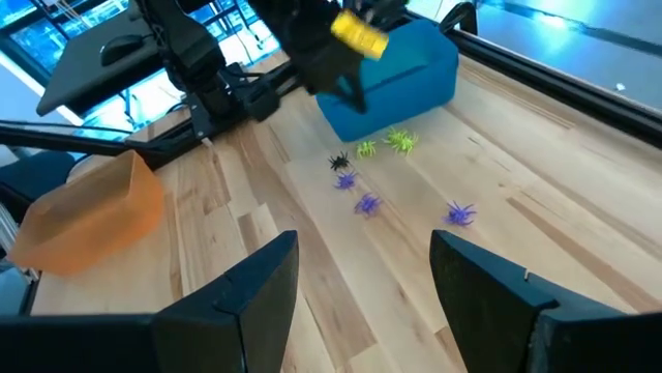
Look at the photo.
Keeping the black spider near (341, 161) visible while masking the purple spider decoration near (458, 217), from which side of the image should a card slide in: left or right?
right

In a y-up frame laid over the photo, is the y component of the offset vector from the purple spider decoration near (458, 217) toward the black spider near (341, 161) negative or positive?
positive

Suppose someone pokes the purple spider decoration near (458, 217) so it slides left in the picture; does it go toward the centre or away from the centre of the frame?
toward the centre

